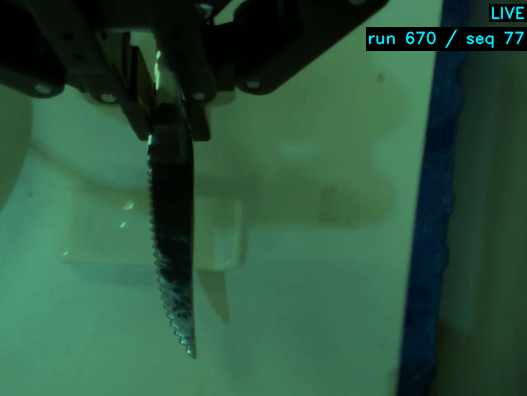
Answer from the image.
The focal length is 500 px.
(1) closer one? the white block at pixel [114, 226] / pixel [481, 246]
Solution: the white block at pixel [114, 226]
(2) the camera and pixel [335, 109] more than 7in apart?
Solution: yes
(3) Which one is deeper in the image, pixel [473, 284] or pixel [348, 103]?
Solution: pixel [473, 284]
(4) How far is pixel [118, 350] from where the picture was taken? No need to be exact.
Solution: 9in
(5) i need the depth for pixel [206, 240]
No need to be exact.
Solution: 8in
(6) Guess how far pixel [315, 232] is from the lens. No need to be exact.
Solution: 9in
